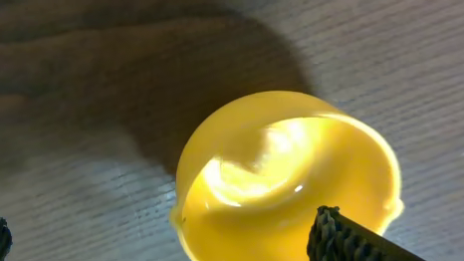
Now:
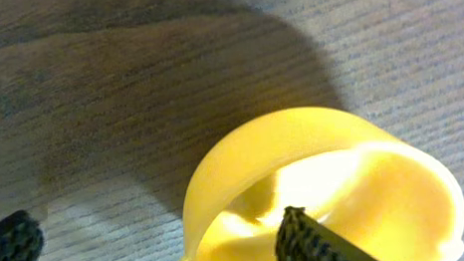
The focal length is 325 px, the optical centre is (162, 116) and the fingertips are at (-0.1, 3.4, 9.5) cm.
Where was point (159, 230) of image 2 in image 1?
[157, 199]
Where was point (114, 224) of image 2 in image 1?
[119, 192]
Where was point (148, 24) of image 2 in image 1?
[150, 23]
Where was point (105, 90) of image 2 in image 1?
[112, 78]
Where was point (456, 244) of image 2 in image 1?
[397, 202]
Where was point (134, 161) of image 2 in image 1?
[136, 139]
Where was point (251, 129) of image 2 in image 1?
[231, 106]
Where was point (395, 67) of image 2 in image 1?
[356, 61]
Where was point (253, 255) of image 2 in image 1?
[236, 218]
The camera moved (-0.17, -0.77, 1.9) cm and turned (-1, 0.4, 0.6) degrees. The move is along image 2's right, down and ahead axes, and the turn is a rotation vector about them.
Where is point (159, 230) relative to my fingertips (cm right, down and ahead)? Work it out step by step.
Same point in image 1: (157, 199)
Lens distortion: small
With the camera's turn undone = (157, 199) rotated by (1, -0.4, -0.6) degrees = (156, 193)
Shift in y = 193 - 230 = -37 px
Pixels from centre = 193 - 116 = 77 px
Depth = (focal length × move down - pixels from centre × move ahead) / shift = (325 × (-0.77) - 77 × 1.9) / (-37) = (-250.25 - 146.3) / (-37) = -396.55 / (-37) = 10.7 cm
Right of the camera = (x - centre x) × depth / focal length = (159 - 162) × 10.7 / 325 = -0.1 cm
Down from the camera = (y - centre y) × depth / focal length = (230 - 116) × 10.7 / 325 = 3.8 cm
Offset = (right, down, depth) - fingertips = (-0.1, 3.8, 10.7) - (-0.1, 3.4, 9.5) = (0.0, 0.4, 1.2) cm
If I closed now, would that point be between the fingertips? maybe
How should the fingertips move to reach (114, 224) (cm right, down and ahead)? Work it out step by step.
Same point in image 1: (119, 192)
Lens distortion: small
With the camera's turn undone = (119, 192) rotated by (1, -0.4, -0.6) degrees = (118, 187)
Shift in y = 187 - 224 = -37 px
Pixels from centre = 187 - 116 = 71 px
Depth = (focal length × move down - pixels from centre × move ahead) / shift = (325 × (-0.77) - 71 × 1.9) / (-37) = (-250.25 - 134.9) / (-37) = -385.15 / (-37) = 10.4 cm
Right of the camera = (x - centre x) × depth / focal length = (114 - 162) × 10.4 / 325 = -1.5 cm
Down from the camera = (y - centre y) × depth / focal length = (224 - 116) × 10.4 / 325 = 3.5 cm
Offset = (right, down, depth) - fingertips = (-1.5, 3.5, 10.4) - (-0.1, 3.4, 9.5) = (-1.4, 0.1, 0.9) cm
If I closed now, would that point be between the fingertips? maybe
